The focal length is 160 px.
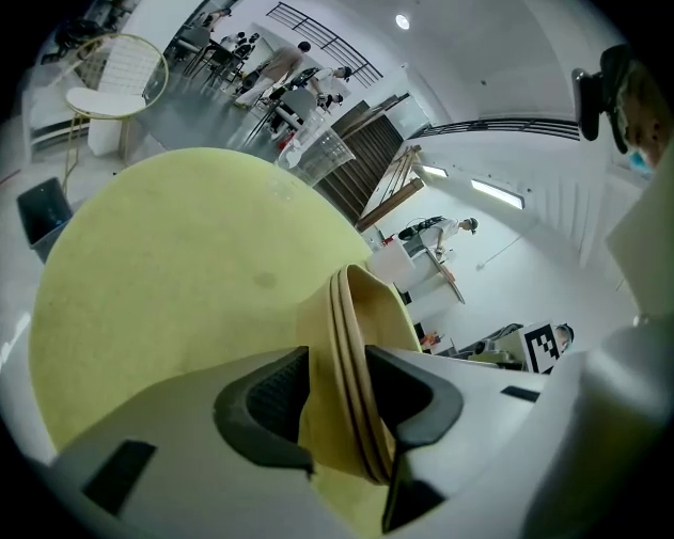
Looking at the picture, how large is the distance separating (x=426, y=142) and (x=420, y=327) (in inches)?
160.55

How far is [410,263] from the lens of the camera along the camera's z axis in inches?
12.82

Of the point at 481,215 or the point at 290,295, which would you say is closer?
the point at 290,295

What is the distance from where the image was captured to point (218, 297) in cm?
9.6

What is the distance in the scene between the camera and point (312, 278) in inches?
7.52

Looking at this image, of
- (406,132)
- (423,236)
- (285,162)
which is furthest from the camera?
(406,132)

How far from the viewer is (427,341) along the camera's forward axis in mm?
1739

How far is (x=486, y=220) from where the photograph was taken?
2.096m

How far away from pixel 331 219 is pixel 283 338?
0.302 m

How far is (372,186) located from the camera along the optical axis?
301.1cm

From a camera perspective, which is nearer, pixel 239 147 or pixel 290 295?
pixel 290 295

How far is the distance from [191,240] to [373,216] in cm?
258.3

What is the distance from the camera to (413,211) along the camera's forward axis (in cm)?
370.0

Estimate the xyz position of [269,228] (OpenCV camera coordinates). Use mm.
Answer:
(-78, -47, 176)

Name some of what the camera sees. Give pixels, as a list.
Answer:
- stacked bowls (355, 349)

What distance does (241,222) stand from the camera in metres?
0.146

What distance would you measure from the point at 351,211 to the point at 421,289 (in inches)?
67.04

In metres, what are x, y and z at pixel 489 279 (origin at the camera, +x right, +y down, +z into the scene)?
(2.017, 0.125, 1.653)
